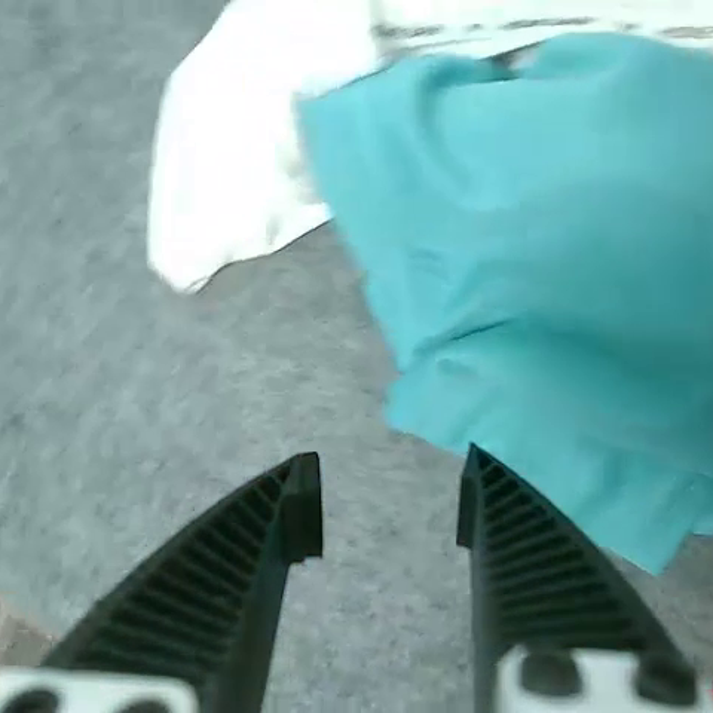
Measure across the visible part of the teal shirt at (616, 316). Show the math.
Real span ~ 17.4 cm
Opposite edges: (536, 54), (685, 537)
Span in the image = sqrt((685 - 536)**2 + (537 - 54)**2) = 505 px
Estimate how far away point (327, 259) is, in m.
0.275
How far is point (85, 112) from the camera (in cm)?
29.1
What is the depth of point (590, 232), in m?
0.189
